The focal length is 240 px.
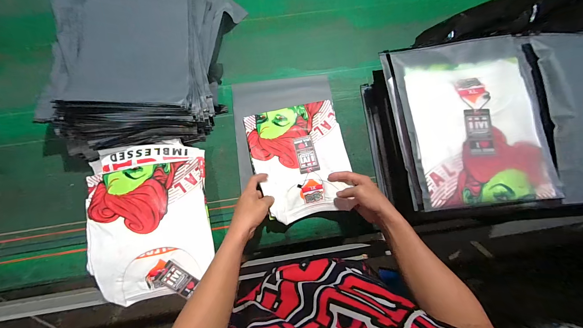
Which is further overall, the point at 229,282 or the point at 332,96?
the point at 332,96

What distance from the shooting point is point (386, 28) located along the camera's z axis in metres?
0.689

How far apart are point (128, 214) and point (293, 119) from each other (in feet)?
1.362

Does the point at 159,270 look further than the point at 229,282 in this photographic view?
Yes

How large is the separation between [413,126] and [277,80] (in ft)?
1.213

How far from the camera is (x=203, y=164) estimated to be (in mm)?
596

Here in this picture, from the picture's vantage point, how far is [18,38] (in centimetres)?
98.3

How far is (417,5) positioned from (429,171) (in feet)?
1.775

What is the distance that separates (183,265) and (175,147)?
0.266m

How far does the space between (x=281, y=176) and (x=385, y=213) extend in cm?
24.3

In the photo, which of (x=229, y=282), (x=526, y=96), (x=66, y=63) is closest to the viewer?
(x=229, y=282)

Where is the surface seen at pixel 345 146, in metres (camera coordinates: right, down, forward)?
(0.135, -0.043, 0.609)

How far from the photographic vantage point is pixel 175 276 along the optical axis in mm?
504

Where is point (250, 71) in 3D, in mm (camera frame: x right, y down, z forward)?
(-113, -251, 665)

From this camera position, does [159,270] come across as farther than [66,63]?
No

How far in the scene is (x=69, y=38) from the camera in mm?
630

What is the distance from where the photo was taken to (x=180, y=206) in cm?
51.6

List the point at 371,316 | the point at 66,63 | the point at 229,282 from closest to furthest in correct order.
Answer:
the point at 371,316 < the point at 229,282 < the point at 66,63

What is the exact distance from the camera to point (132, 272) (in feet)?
1.634

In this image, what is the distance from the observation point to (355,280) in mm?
410

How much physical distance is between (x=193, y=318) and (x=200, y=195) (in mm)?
238

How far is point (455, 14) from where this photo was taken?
685 mm

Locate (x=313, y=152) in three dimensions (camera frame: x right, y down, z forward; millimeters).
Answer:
(54, -28, 598)
